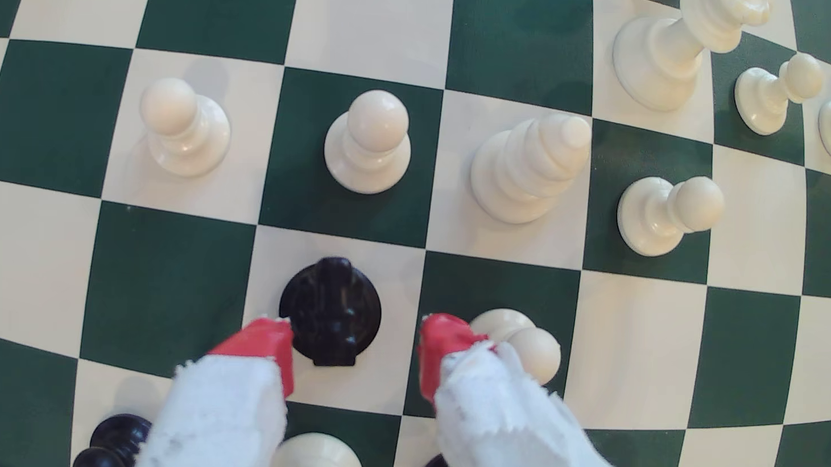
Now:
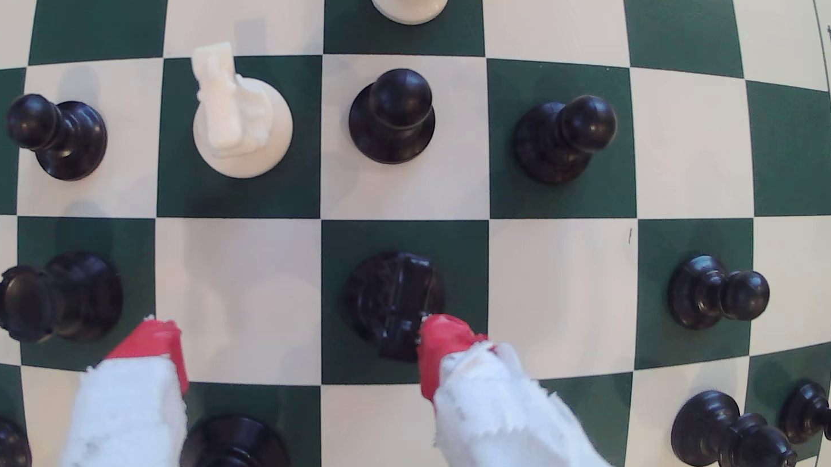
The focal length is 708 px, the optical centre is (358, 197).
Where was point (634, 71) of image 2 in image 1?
[689, 432]
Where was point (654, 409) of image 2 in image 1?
out of view
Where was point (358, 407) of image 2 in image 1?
out of view
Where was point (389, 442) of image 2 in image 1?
out of view
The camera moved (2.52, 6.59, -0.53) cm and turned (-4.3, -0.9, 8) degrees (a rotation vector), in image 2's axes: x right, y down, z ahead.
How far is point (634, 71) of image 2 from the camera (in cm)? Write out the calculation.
In image 1: (689, 432)
Lens distortion: too large to triangulate
Depth ≈ 15.5 cm
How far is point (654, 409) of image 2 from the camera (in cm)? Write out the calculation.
In image 1: out of view, so can't triangulate
Depth ≈ 15.0 cm
